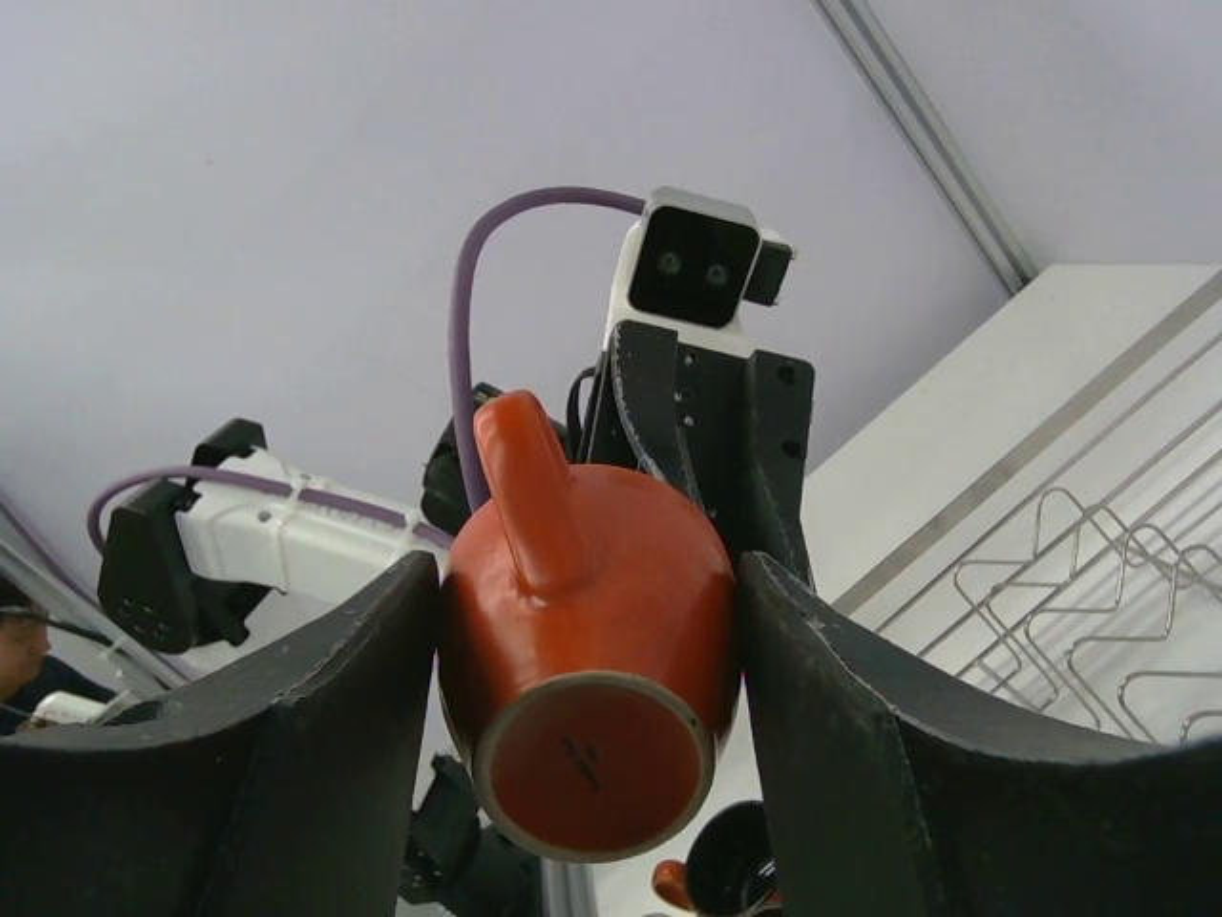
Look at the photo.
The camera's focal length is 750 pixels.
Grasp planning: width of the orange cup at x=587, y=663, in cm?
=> 5.0 centimeters.
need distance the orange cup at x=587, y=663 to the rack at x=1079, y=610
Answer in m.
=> 0.443 meters.
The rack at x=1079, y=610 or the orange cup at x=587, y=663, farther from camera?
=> The rack.
